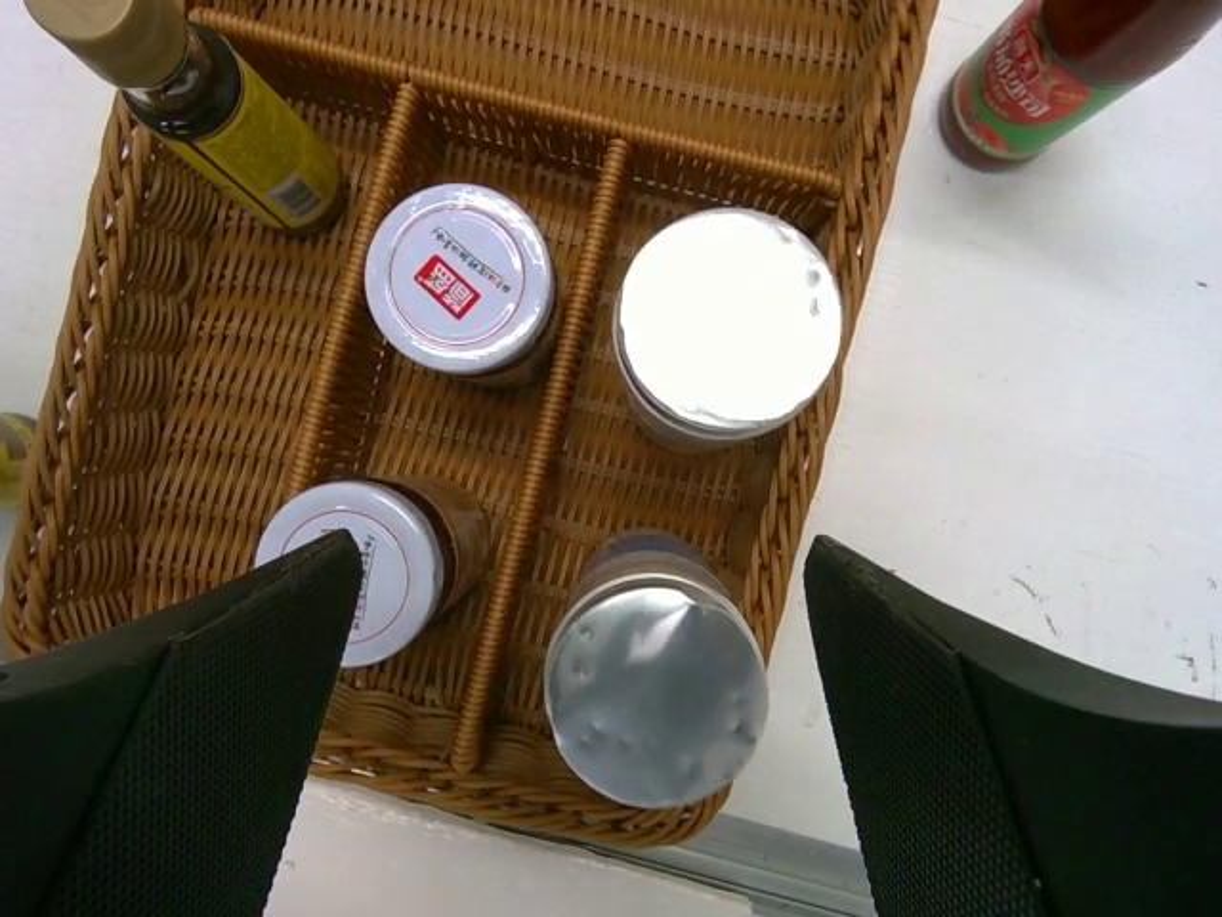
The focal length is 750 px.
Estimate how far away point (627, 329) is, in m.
0.187
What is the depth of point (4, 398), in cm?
34.6
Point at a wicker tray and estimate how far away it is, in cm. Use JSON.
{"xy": [226, 381], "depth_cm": 33.8}
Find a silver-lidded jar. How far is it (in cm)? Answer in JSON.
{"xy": [655, 682], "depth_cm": 18.6}
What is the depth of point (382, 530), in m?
0.244
